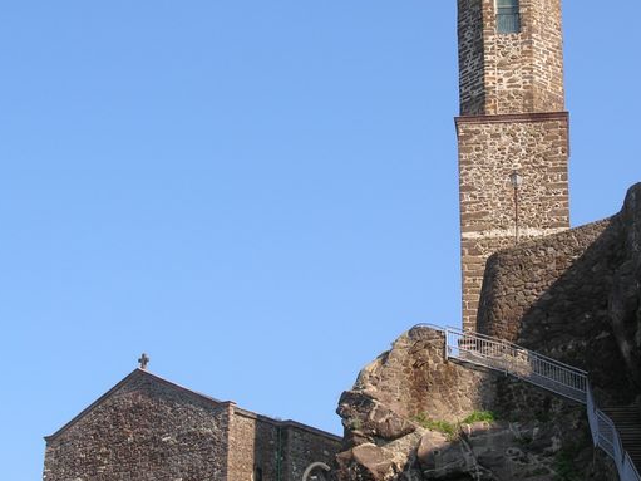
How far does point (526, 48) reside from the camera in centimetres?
4205

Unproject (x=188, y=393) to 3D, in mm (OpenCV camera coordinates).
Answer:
(-3440, 4000, 41739)

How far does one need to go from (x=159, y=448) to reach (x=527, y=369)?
11.8 metres

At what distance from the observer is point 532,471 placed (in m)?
31.8

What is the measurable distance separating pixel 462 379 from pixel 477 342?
1.77 metres

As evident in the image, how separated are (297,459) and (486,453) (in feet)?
33.0

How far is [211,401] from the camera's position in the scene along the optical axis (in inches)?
1620

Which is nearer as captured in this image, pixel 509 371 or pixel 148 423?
pixel 509 371

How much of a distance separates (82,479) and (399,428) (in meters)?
12.6

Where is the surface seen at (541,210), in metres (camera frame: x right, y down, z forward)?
(5.64, -0.77, 40.49)

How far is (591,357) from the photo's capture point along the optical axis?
113ft

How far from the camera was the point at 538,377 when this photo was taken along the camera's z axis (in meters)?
34.0

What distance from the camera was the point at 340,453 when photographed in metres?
34.4

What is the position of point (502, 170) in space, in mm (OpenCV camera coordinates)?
(4707, -1818, 41008)

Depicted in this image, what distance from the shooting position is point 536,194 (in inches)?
1601

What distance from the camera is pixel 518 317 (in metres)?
36.8

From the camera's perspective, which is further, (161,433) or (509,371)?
(161,433)

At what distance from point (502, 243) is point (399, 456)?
28.3 feet

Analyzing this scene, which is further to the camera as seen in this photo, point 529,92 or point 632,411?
point 529,92

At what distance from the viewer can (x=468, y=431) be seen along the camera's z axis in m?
33.4

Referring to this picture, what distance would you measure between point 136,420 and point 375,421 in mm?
10740
